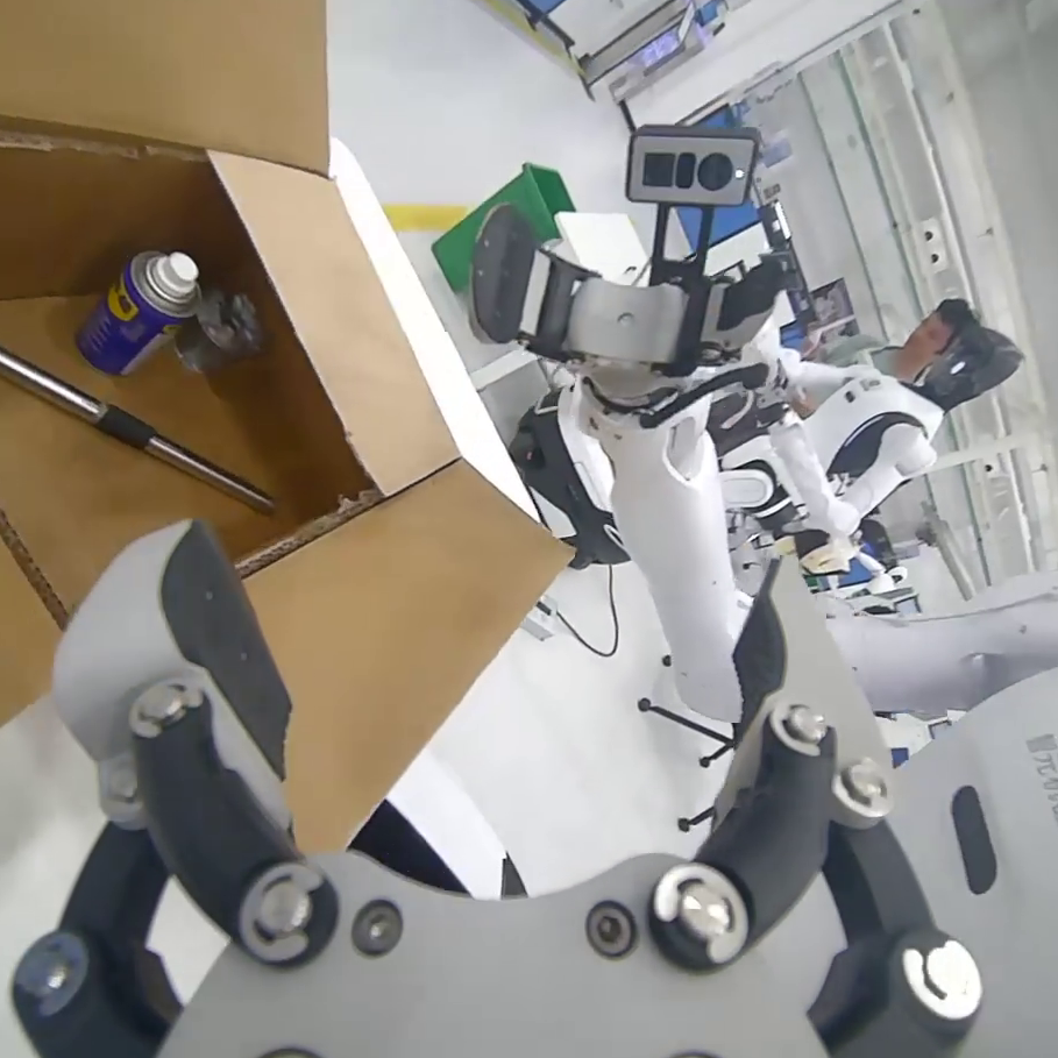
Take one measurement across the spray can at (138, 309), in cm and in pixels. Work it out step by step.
True span ≈ 4.0 cm
Edges: (113, 284), (162, 333)
Span in the image = √((162 - 113)² + (333 - 284)²) = 69 px
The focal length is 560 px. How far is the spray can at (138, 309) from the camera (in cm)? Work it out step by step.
Depth = focal length · true span / span in the image = 560 · 4.0 / 69 = 32.5 cm
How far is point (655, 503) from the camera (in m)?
0.449
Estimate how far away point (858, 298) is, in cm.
516.7
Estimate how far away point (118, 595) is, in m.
0.086
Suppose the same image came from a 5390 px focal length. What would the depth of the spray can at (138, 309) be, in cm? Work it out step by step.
Depth = focal length · true span / span in the image = 5390 · 4.0 / 69 = 312.5 cm
